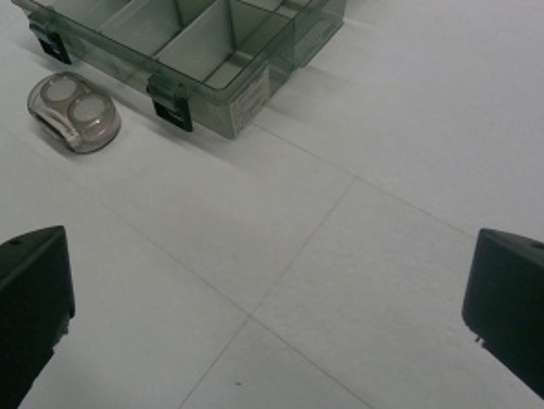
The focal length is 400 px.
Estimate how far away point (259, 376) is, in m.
0.174
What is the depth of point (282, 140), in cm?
23.0
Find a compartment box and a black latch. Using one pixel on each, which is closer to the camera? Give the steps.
Compartment box: at (207, 54), depth ~ 24.8 cm
Black latch: at (169, 99), depth ~ 22.0 cm
Compare the depths: 22.0 < 24.8
Answer: black latch
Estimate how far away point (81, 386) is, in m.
0.182
